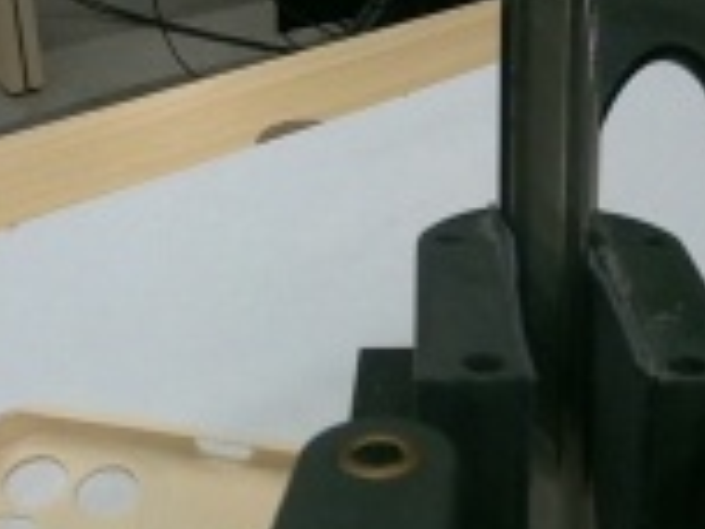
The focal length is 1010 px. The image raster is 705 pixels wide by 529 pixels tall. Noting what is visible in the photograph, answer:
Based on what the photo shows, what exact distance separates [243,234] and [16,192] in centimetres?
11.7

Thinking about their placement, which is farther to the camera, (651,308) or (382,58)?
(382,58)

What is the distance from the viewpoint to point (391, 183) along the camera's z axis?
43.9 centimetres

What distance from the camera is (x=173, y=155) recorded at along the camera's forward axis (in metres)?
0.487

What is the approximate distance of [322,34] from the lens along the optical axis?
1.886 meters

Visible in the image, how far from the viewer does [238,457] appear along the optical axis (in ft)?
1.025

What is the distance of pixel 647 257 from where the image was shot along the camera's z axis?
0.096 metres

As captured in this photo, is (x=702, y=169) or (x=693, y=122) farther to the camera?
(x=693, y=122)

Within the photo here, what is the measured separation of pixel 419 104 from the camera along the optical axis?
1.624 feet

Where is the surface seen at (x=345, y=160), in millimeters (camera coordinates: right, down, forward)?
(-2, -47, 454)

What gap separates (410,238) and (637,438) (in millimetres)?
331

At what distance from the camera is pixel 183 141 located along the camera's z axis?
19.57 inches

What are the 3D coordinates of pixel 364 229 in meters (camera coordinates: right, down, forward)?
(0.006, -0.014, 0.412)

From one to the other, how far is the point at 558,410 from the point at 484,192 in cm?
34.6

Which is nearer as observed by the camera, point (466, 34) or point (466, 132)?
point (466, 132)

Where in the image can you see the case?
(670, 206)

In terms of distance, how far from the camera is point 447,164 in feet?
1.486

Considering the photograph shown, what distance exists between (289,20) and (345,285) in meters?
1.338
